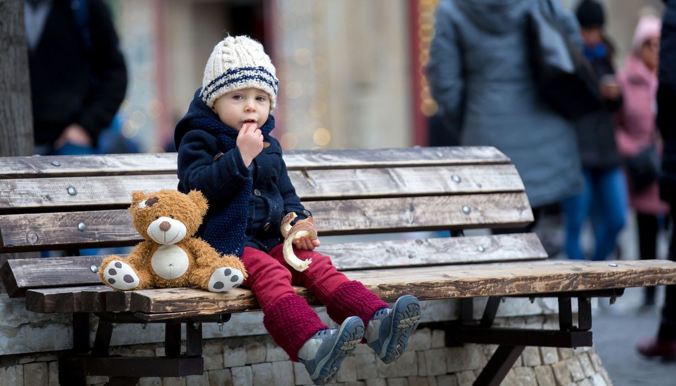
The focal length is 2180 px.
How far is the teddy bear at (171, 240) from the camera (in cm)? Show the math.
Endpoints: (97, 273), (247, 274)
Actual span ≈ 39.7 cm
Apparent span = √((247 − 97)² + (274 − 273)²) = 150 px
Distance from the camera = focal length × actual span / apparent span = 2180 × 39.7 / 150 = 577.0 cm
